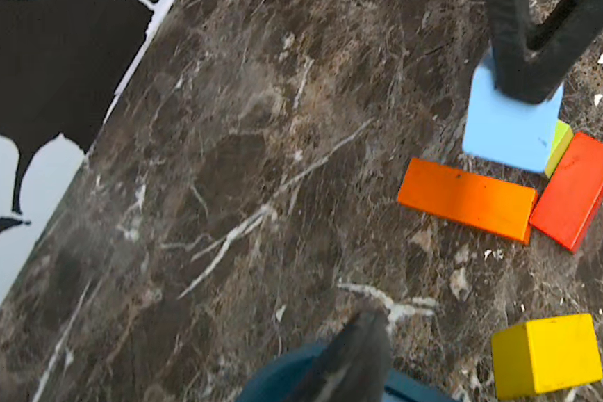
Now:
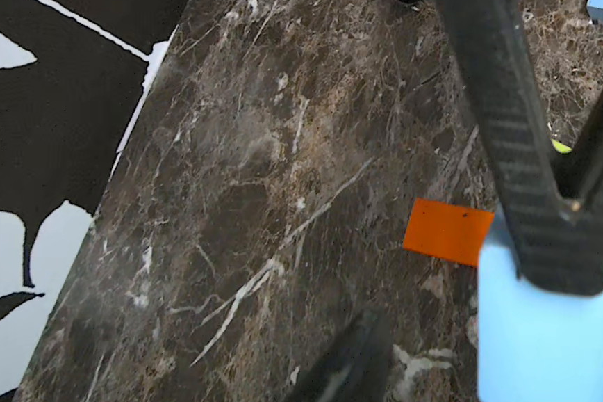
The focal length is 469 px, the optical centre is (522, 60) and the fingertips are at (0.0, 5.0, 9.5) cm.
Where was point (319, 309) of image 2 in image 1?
[309, 254]
